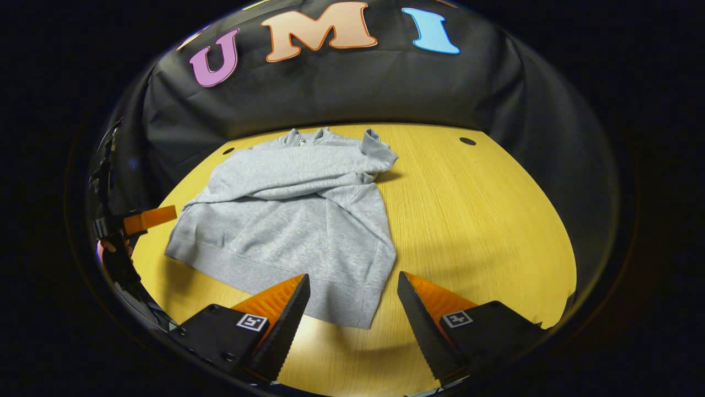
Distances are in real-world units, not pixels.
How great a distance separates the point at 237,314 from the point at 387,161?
290mm

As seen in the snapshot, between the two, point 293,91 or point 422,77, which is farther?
point 293,91

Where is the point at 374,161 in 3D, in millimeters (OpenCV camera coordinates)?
(38, -84, 304)

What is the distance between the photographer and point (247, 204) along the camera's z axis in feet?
0.924

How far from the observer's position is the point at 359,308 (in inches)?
5.95

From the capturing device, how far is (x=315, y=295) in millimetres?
165

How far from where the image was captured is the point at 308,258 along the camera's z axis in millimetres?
202

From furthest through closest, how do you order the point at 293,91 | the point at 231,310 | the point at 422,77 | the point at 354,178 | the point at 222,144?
1. the point at 222,144
2. the point at 293,91
3. the point at 422,77
4. the point at 354,178
5. the point at 231,310

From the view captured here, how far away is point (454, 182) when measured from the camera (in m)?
0.288

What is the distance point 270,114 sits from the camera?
20.25 inches

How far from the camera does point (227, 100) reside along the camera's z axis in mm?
442

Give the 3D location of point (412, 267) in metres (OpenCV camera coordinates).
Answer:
(0.070, 0.085, 0.186)

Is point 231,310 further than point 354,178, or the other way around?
point 354,178

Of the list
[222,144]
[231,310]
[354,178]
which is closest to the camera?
[231,310]

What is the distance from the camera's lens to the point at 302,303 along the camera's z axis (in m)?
0.110

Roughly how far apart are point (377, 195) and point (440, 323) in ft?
0.683

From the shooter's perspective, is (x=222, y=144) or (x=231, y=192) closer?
(x=231, y=192)

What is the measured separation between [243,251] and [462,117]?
0.735 meters

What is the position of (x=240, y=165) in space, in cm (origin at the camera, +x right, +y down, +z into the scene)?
(-25.5, -9.6, 33.2)

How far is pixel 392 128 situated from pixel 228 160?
1.589ft

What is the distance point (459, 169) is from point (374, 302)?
0.327m

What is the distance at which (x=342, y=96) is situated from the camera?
470 millimetres

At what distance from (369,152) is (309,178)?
4.80 inches
